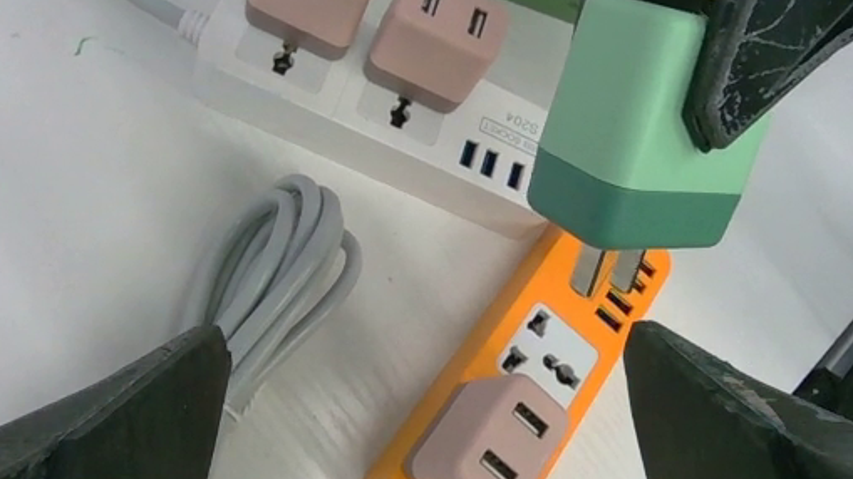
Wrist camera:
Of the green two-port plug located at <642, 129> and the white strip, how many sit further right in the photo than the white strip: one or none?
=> one
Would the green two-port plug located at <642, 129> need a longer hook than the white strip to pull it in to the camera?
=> no
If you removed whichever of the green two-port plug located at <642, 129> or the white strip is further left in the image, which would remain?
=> the green two-port plug
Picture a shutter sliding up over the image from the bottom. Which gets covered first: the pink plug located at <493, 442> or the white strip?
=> the pink plug
